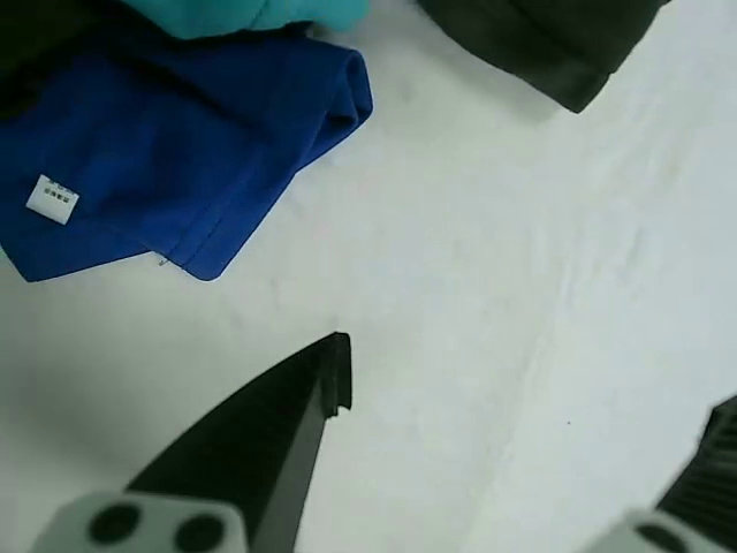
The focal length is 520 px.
(1) How far from the camera would you say the tag is? (Use 'unknown' if it's out of view.)
Solution: 195 mm
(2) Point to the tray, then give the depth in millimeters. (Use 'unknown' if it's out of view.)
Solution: unknown
